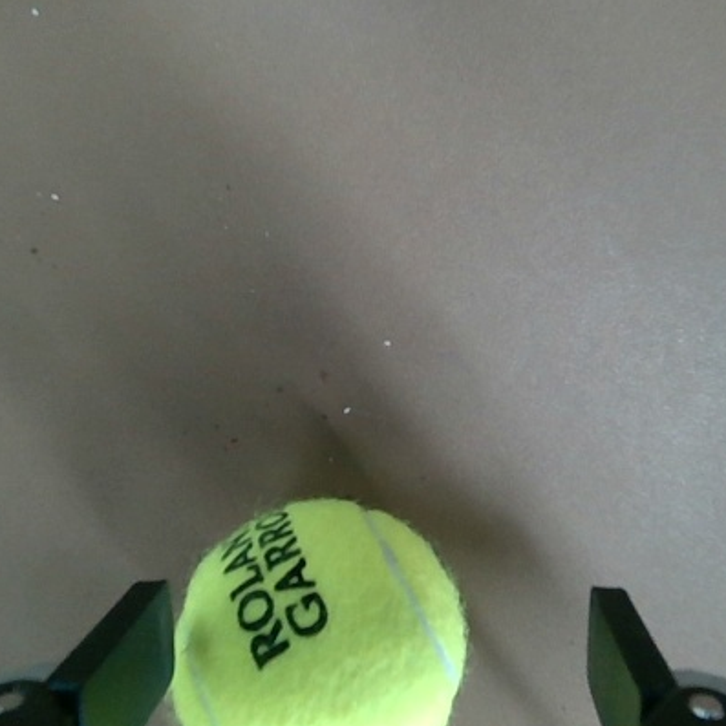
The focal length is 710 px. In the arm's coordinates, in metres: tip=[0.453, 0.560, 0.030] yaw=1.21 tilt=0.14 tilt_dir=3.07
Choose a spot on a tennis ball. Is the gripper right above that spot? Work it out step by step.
Tennis ball: pixel (322, 635)
Spot straight below the gripper: (387, 604)
Offset right in the picture: about -0.011 m
Offset up in the picture: about 0.002 m
Picture right, in the arm's axes = (cos(yaw), sin(yaw)) = (cos(1.21), sin(1.21)) = (0.353, 0.936)
Picture up, in the arm's axes = (-sin(yaw), cos(yaw)) = (-0.936, 0.353)
Move = offset right * picture right + offset up * picture up = -0.011 * (0.353, 0.936) + 0.002 * (-0.936, 0.353) = (-0.006, -0.010) m
Goal = tip + move = (0.453, 0.560) + (-0.006, -0.010) = (0.447, 0.550) m
Distance to move = sqrt((-0.006)^2 + (-0.010)^2) = 0.012 m
Lined up (within 0.02 m)? 0.012 < 0.02, so yes
